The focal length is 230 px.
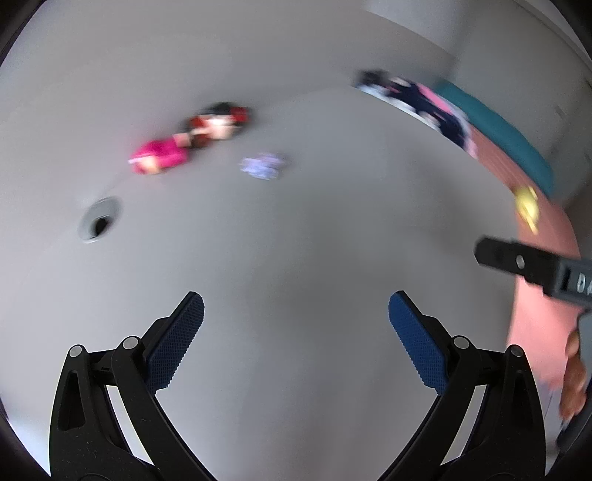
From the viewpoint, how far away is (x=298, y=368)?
15.3 cm

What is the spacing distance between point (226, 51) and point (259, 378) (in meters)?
0.374

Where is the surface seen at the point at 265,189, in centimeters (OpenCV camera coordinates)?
(-3.5, -5.3, 24.6)

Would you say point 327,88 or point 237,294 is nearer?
point 237,294

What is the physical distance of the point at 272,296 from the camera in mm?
183

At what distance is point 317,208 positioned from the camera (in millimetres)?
238

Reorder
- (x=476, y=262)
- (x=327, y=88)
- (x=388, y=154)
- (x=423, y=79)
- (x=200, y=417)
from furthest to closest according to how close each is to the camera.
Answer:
(x=423, y=79) > (x=327, y=88) > (x=388, y=154) > (x=476, y=262) > (x=200, y=417)

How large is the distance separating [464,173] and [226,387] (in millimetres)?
469

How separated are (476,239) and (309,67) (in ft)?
1.358

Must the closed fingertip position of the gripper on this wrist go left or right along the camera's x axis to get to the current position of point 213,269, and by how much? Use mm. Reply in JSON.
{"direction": "left", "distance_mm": 73}

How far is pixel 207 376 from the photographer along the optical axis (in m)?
0.141

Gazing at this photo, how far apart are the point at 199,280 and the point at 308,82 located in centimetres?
41.6

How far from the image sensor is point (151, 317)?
0.519ft

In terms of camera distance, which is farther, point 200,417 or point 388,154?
point 388,154

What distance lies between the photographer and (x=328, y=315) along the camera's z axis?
0.178 m

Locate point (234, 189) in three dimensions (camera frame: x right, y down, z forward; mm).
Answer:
(-68, -53, 242)

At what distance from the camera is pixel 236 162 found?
0.268 m

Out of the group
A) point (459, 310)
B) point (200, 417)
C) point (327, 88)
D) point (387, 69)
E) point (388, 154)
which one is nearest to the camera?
point (200, 417)

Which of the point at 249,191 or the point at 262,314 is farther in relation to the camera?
the point at 249,191

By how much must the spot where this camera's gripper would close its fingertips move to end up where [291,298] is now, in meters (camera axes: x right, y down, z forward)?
(-0.005, 0.015, 0.053)

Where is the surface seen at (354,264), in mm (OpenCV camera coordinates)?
(53, 25, 207)

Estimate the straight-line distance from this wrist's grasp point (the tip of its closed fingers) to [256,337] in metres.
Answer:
0.062

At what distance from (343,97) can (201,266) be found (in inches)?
17.60

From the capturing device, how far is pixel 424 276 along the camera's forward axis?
0.677 feet

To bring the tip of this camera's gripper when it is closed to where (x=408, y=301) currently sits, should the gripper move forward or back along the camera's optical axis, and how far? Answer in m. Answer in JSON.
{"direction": "back", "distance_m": 0.037}

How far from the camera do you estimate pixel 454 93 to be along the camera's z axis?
126.2 centimetres

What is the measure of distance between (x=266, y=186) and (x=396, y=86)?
0.621 m
